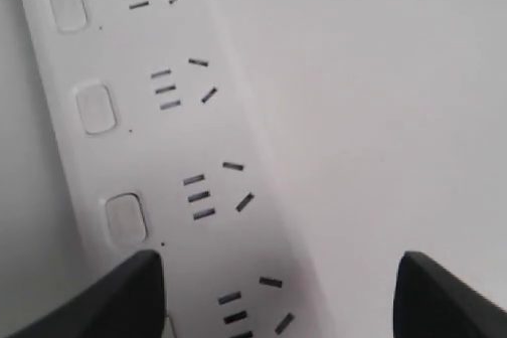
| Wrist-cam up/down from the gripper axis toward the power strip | up |
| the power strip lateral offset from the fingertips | left 1.4 in |
